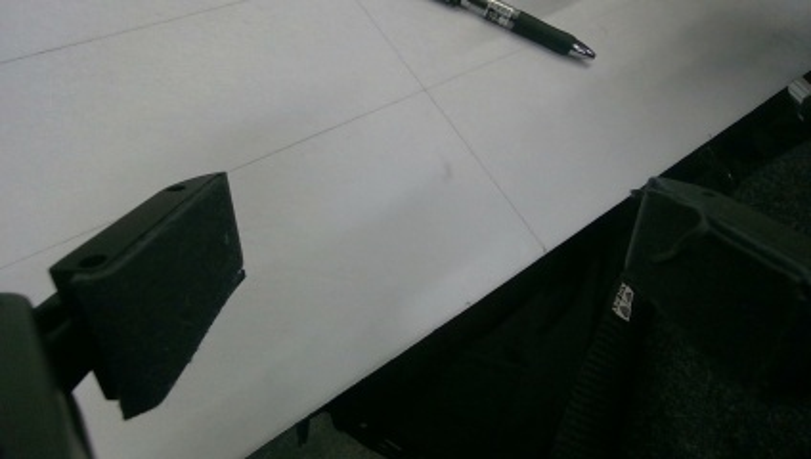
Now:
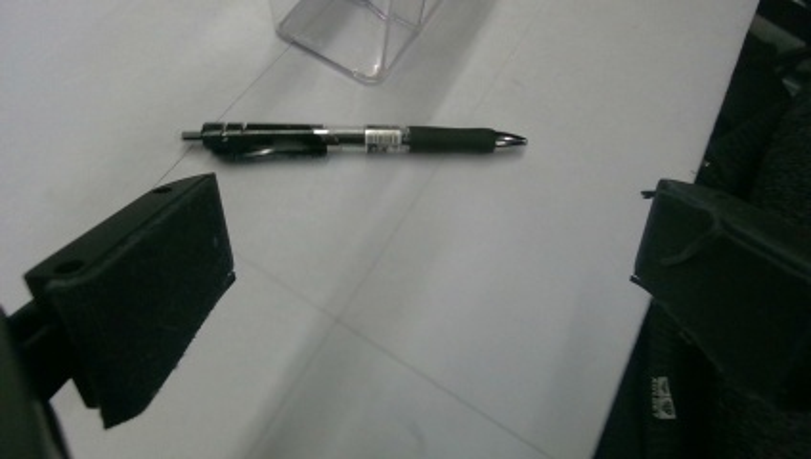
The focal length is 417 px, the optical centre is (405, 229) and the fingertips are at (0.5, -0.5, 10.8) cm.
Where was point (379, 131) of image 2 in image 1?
[500, 3]
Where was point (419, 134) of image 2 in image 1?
[524, 18]
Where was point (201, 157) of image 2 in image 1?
out of view
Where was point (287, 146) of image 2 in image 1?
out of view
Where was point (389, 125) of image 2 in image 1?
[507, 4]
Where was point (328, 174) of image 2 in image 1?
[453, 18]
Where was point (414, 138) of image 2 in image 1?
[519, 19]
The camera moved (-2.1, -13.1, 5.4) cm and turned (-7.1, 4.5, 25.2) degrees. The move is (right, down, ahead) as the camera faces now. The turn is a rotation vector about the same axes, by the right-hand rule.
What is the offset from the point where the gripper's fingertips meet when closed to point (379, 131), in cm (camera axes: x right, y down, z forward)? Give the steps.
In image 1: (500, 3)
Lens distortion: small
Corrected for the turn = (500, 3) rotated by (7.1, -4.5, -25.2) degrees = (349, -80)
Disparity in y = -80 − 131 = -211 px
Pixels from centre = -80 − 229 = -309 px
Depth = (focal length × move down − pixels from centre × move ahead) ÷ disparity = (417 × (-13.1) − (-309) × 5.4) ÷ (-211) = (-5462.7 − (-1668.6)) ÷ (-211) = -3794.1 ÷ (-211) = 18.0 cm
Right of the camera = (x − centre x) × depth ÷ focal length = (379 − 405) × 18.0 ÷ 417 = -1.1 cm
Down from the camera = (y − centre y) × depth ÷ focal length = (131 − 229) × 18.0 ÷ 417 = -4.2 cm
Offset = (right, down, depth) − fingertips = (-1.1, -4.2, 18.0) − (0.5, -0.5, 10.8) = (-1.6, -3.7, 7.2) cm
Between the fingers? no
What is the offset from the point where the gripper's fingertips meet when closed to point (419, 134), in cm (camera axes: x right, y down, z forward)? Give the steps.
In image 1: (524, 18)
Lens distortion: small
Corrected for the turn = (524, 18) rotated by (7.1, -4.5, -25.2) degrees = (379, -74)
Disparity in y = -74 − 134 = -208 px
Pixels from centre = -74 − 229 = -303 px
Depth = (focal length × move down − pixels from centre × move ahead) ÷ disparity = (417 × (-13.1) − (-303) × 5.4) ÷ (-208) = (-5462.7 − (-1636.2)) ÷ (-208) = -3826.5 ÷ (-208) = 18.4 cm
Right of the camera = (x − centre x) × depth ÷ focal length = (419 − 405) × 18.4 ÷ 417 = 0.6 cm
Down from the camera = (y − centre y) × depth ÷ focal length = (134 − 229) × 18.4 ÷ 417 = -4.2 cm
Offset = (right, down, depth) − fingertips = (0.6, -4.2, 18.4) − (0.5, -0.5, 10.8) = (0.1, -3.7, 7.6) cm
Between the fingers? no
